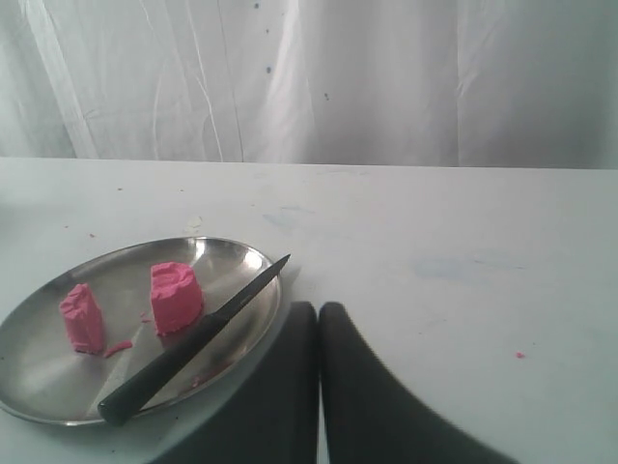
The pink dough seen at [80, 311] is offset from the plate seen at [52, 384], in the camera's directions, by 10 millimeters to the right, 52 millimeters up and 24 millimeters forward.
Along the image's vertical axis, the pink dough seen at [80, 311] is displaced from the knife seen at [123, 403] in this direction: up.
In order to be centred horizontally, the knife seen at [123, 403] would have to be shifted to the right.
